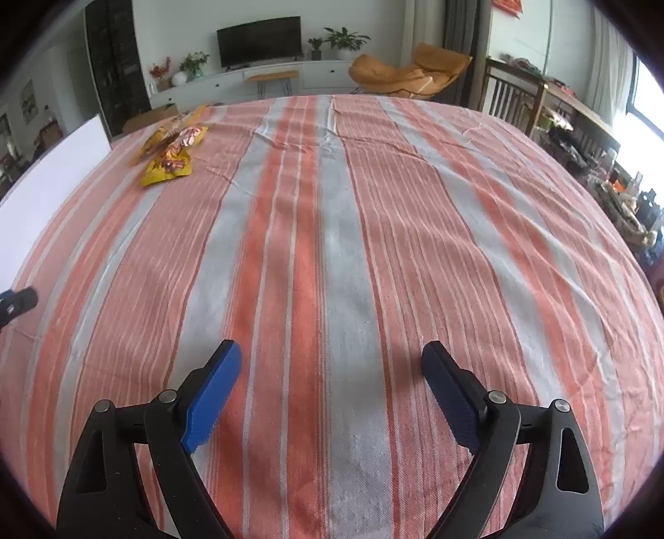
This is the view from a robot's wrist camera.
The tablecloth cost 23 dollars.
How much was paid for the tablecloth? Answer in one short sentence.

The tablecloth cost 23 dollars.

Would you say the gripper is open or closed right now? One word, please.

Open

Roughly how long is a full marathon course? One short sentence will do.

A marathon is about 42.2 kilometres long.

Judging by depth only, is the yellow-and-red packet at (172, 162) nearer to the viewer than the surface at (142, 373)?

no

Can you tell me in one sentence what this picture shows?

A gripper's two dark fingers reach over a striped red and white cloth with shiny yellow packets on it, in a living room with a TV and a tan chair behind.

I'd like to know which is nearer the camera: the surface at (522, 204) or the surface at (152, 249).

the surface at (152, 249)

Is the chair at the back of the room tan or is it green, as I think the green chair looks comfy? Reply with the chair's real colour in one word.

Tan

